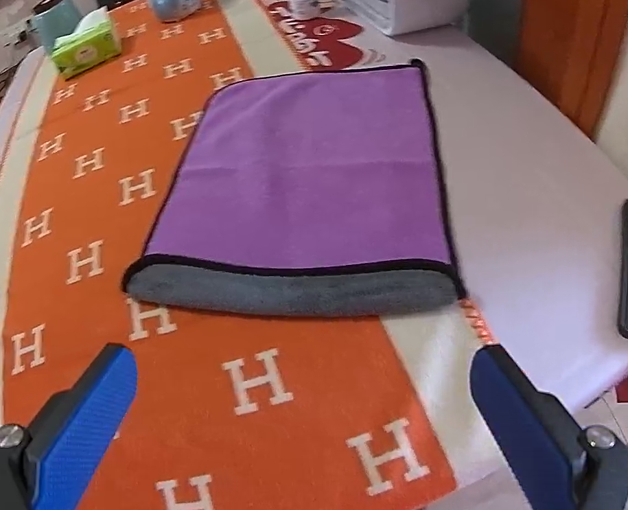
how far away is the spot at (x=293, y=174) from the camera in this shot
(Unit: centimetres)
42.4 cm
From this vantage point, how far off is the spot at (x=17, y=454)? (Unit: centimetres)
6.3 cm
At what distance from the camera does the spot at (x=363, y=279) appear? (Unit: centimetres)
33.2 cm
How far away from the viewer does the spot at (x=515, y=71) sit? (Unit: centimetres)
53.7 cm
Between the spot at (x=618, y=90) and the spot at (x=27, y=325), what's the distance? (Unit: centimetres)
69.2 cm
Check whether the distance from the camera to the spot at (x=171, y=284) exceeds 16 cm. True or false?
true
